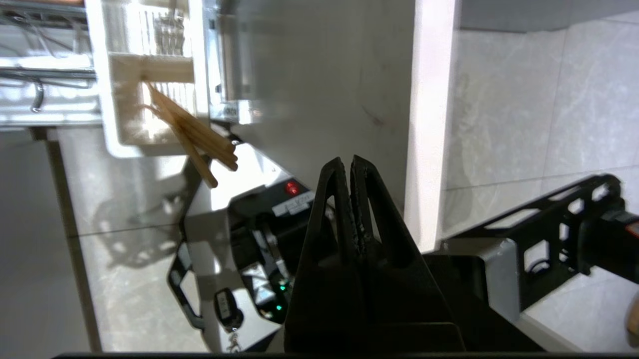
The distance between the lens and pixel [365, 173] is 119 mm.
